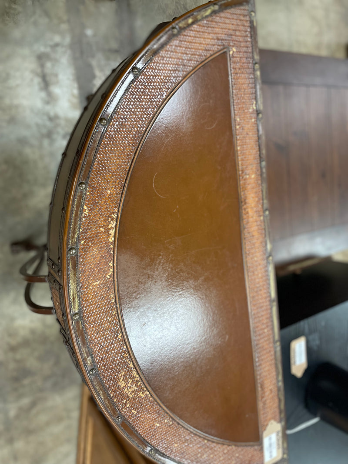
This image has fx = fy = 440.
Roughly how long would you say the paper price tag at pixel (x=298, y=356) is?
[1] 0.08 metres
[2] 0.16 metres
Answer: [1] 0.08 metres
What's the depth to the paper price tag at pixel (x=298, y=356)?
[1] 0.87 metres
[2] 1.63 metres
Answer: [1] 0.87 metres
